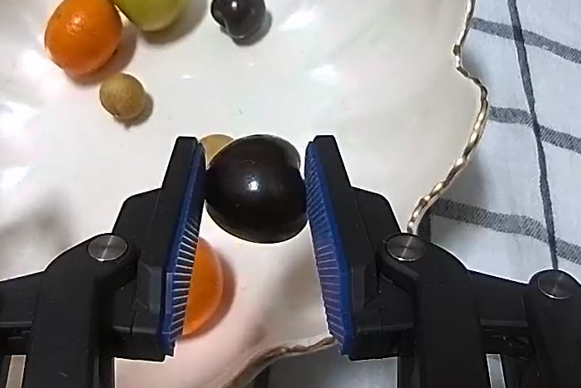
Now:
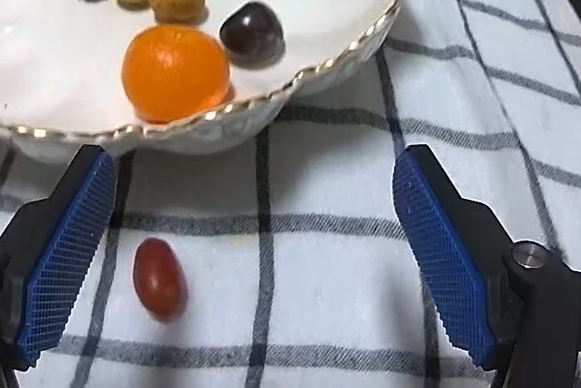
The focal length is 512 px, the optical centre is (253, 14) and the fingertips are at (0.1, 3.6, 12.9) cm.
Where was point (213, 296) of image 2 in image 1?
out of view
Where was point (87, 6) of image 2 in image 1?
[105, 135]
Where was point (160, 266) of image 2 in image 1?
out of view
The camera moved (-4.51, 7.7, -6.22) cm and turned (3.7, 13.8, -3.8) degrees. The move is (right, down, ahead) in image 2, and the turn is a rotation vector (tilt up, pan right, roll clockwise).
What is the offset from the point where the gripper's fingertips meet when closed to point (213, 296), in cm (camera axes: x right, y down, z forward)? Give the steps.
Match in image 1: out of view, so can't triangulate
Depth: about 16.3 cm
Right of the camera: about -1.4 cm
Down from the camera: about 10.1 cm
Offset = (right, down, depth) - fingertips = (-1.4, 10.1, 16.3) - (0.1, 3.6, 12.9) = (-1.5, 6.5, 3.4) cm
Would closing now pinch that exact spot? no
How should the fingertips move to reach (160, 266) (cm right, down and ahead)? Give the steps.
Match in image 1: out of view, so can't triangulate
Depth: about 16.0 cm
Right of the camera: about -3.2 cm
Down from the camera: about 8.7 cm
Offset = (right, down, depth) - fingertips = (-3.2, 8.7, 16.0) - (0.1, 3.6, 12.9) = (-3.3, 5.1, 3.1) cm
Would closing now pinch that exact spot? no
